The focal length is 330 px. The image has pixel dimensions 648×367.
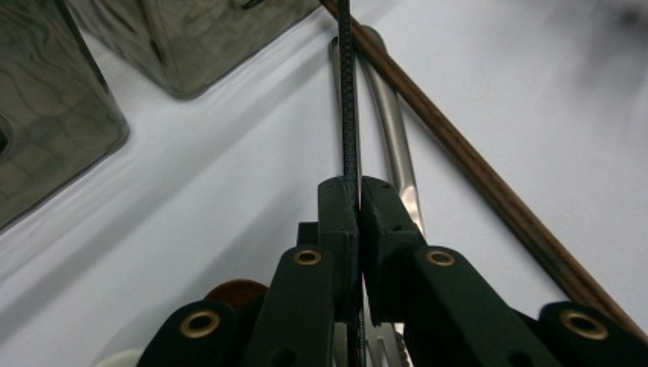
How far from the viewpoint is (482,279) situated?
2.55 inches

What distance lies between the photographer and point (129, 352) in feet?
0.365

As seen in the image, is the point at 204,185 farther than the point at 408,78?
No

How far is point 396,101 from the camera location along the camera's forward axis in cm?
17.4

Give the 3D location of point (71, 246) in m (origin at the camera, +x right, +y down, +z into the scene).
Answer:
(-0.095, 0.024, 0.123)

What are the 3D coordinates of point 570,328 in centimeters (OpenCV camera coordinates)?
(4.1, 2.4, 5.5)

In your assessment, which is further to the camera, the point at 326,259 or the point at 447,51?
the point at 447,51

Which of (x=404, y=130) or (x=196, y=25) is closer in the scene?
(x=196, y=25)

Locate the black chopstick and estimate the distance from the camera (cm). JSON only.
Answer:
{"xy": [349, 115], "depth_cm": 13.8}

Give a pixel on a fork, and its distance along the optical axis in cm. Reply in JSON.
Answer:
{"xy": [390, 130], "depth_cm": 16.5}

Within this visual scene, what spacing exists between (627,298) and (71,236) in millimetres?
239

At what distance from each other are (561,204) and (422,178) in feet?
0.249

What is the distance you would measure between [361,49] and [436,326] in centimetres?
15.8

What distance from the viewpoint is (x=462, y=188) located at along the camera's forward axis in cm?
16.4

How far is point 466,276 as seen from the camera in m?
0.066

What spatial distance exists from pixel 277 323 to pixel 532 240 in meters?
0.138

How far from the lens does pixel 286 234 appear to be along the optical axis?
5.49 inches

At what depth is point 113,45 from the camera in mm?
154

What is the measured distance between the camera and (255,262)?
133 mm
